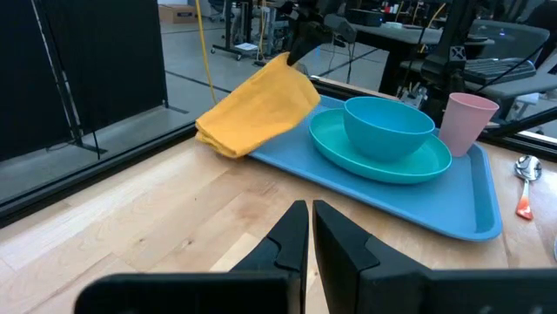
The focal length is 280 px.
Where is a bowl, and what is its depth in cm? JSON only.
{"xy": [381, 140], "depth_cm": 43.1}
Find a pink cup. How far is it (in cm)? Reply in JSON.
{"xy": [471, 110], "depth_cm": 48.8}
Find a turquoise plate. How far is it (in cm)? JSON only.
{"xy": [426, 164], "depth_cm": 47.9}
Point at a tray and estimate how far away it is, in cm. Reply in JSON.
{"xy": [449, 204], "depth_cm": 40.9}
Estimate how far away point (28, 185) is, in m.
1.483
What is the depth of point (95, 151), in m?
1.817
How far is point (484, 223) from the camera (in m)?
0.364
